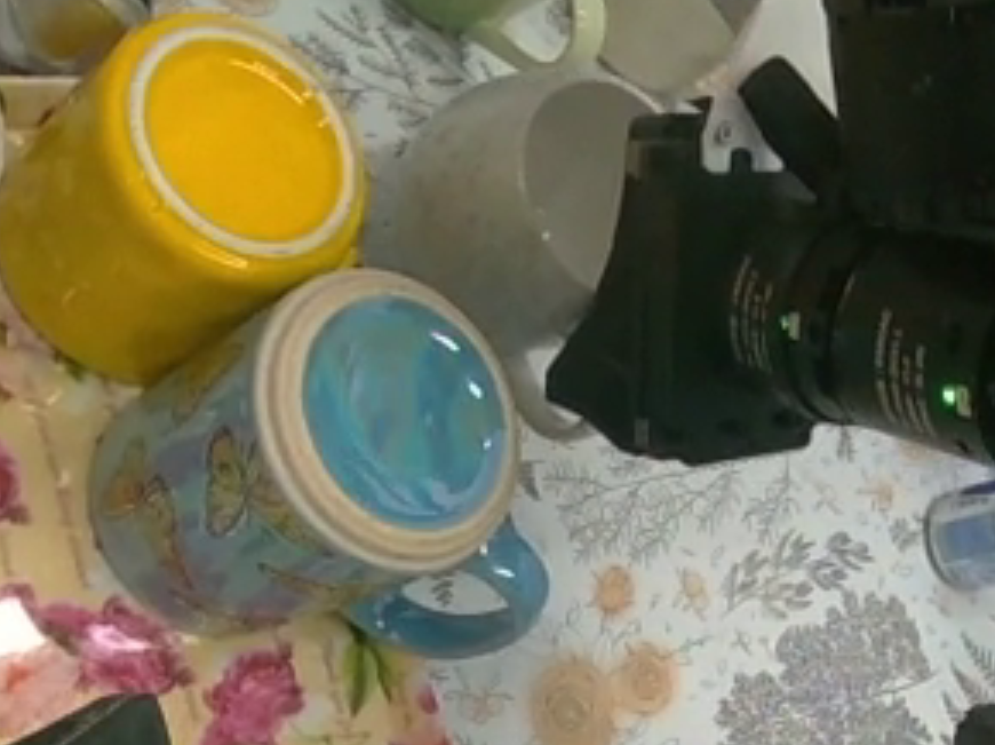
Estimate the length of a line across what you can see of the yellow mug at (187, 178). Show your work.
True size ~ 11.1 cm
Opposite edges: (9, 285), (324, 97)
Apparent size = sqrt((324 - 9)**2 + (285 - 97)**2) = 367 px
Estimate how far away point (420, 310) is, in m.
0.368
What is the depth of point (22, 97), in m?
0.412
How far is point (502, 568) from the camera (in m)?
0.392
